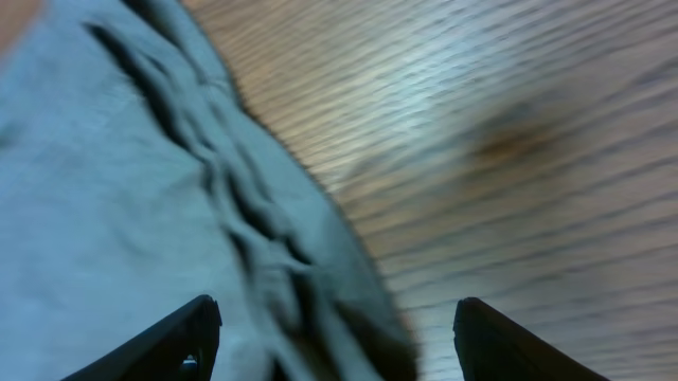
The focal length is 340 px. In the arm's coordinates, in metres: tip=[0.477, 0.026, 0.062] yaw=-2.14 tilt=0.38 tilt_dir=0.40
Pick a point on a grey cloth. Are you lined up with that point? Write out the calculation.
Grey cloth: at (163, 207)
Spot straight below the gripper: (384, 233)
Offset right in the image: about -0.133 m
Offset up in the image: about 0.000 m
Image right, in the arm's axes = (cos(yaw), sin(yaw)) = (cos(-2.14), sin(-2.14)) = (-0.539, -0.842)
Image up, in the arm's axes = (-sin(yaw), cos(yaw)) = (0.842, -0.539)
Move = offset right * image right + offset up * image up = -0.133 * (-0.539, -0.842) + 0.000 * (0.842, -0.539) = (0.072, 0.112) m
Goal = tip + move = (0.477, 0.026) + (0.072, 0.112) = (0.549, 0.138) m
Length of the move = sqrt(0.072^2 + 0.112^2) = 0.133 m
Lined up (within 0.02 m)? 0.133 >= 0.02, so no
